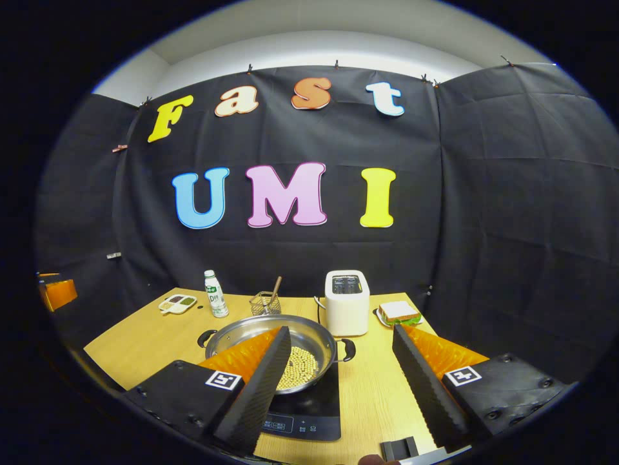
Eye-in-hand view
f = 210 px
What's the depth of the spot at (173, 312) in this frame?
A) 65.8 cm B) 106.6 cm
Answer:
A
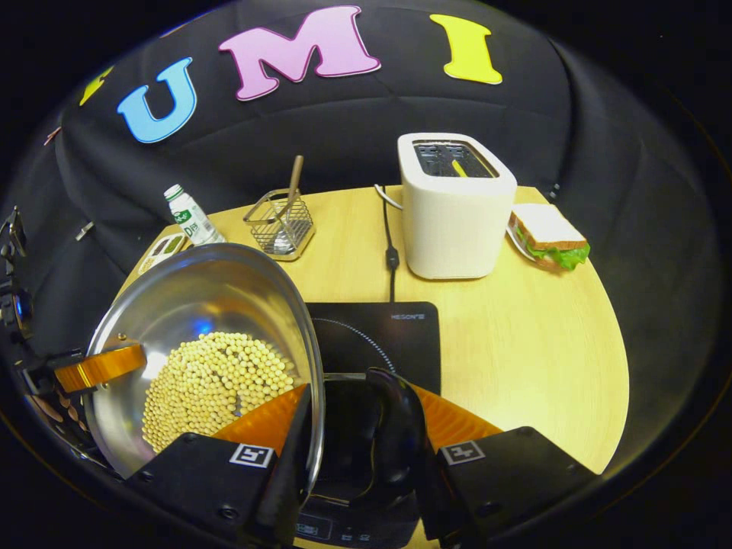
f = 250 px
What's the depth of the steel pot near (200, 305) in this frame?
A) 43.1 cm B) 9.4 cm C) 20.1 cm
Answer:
C
